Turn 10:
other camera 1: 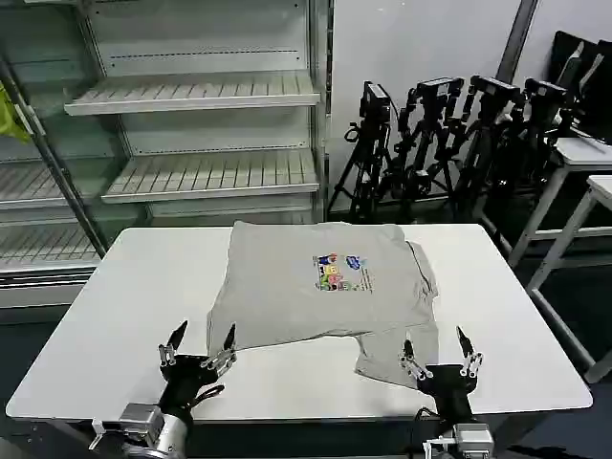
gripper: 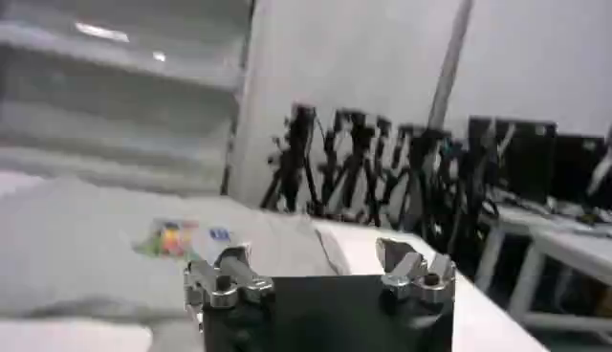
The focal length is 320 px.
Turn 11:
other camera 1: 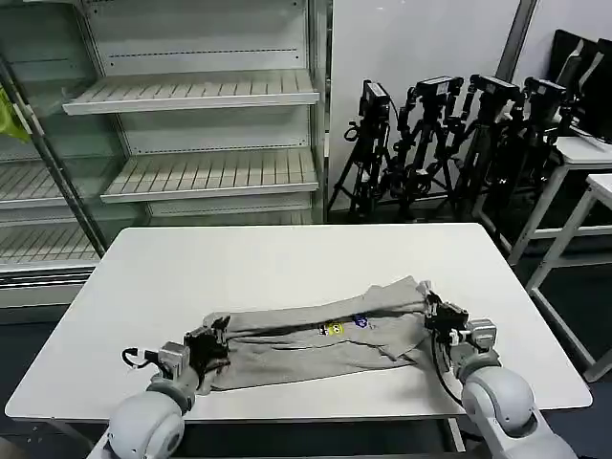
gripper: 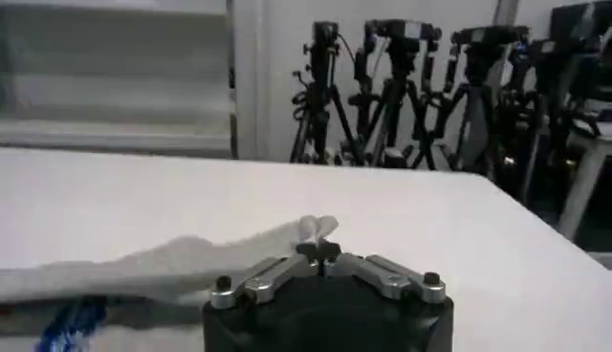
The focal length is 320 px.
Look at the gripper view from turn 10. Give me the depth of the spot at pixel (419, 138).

137 centimeters.

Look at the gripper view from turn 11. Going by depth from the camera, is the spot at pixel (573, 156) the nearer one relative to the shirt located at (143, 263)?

No.

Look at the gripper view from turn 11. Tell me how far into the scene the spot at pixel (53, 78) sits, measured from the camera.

120 centimeters.

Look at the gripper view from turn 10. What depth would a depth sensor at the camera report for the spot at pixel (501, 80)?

187 centimeters.

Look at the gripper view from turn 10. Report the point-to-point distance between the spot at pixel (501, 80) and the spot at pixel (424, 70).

50 centimeters.

